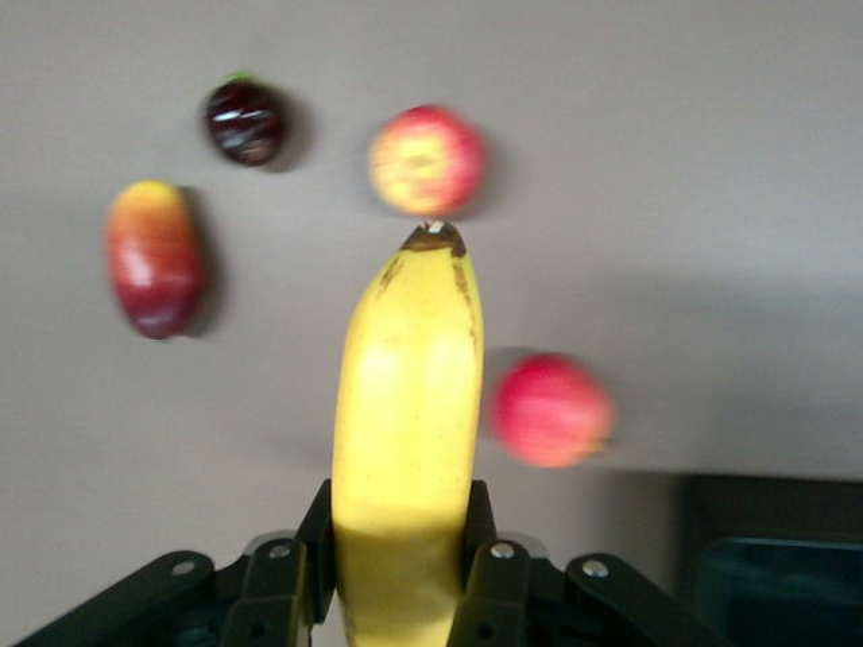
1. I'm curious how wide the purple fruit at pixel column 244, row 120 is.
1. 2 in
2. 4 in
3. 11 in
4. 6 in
1.
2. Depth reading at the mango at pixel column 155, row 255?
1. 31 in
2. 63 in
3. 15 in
3.
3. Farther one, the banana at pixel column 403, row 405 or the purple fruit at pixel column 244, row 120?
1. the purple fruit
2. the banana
1.
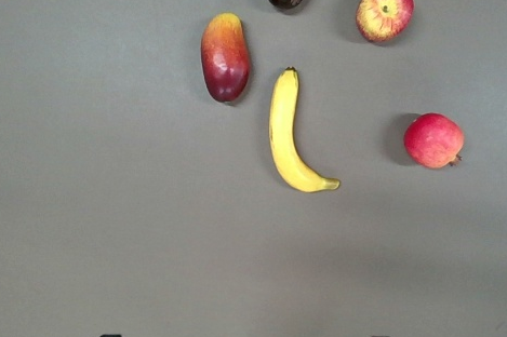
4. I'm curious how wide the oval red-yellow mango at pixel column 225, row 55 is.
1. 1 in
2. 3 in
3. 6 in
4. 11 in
2.
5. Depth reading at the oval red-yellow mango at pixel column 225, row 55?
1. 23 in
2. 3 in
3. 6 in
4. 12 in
1.
